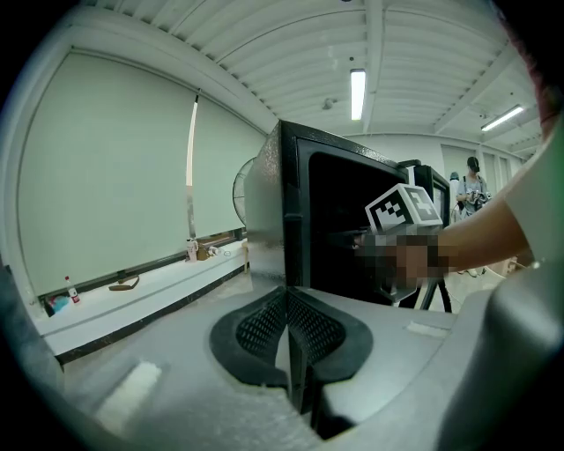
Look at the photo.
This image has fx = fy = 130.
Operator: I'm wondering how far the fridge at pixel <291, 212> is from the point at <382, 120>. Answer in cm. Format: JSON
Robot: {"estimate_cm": 393}
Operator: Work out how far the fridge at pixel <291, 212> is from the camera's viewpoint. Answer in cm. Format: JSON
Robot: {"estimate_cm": 14}
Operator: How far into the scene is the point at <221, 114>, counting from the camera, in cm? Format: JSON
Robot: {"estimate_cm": 160}
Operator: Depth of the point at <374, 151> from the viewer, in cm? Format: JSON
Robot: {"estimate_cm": 19}
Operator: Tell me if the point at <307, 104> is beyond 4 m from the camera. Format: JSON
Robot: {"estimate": false}
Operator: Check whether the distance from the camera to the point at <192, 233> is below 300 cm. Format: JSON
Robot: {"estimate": true}
